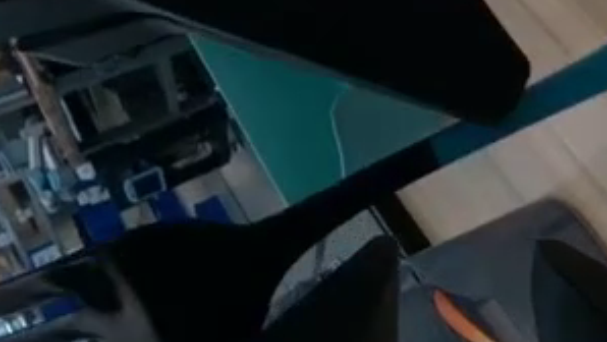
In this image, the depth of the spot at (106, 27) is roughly 0.112 m.
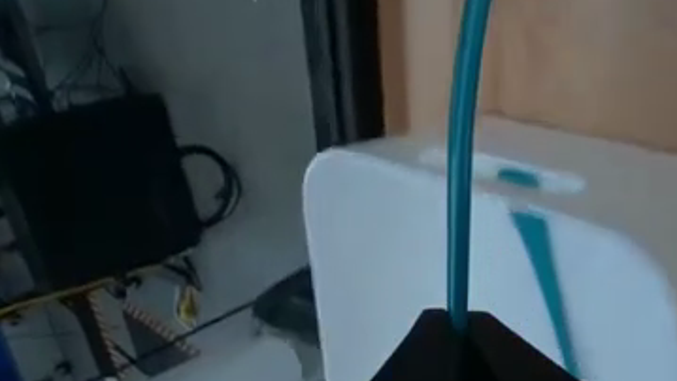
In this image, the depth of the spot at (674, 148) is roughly 0.200 m.
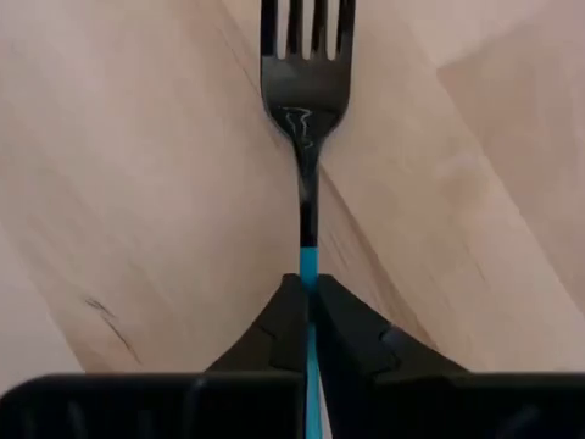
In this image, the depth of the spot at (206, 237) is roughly 0.117 m.
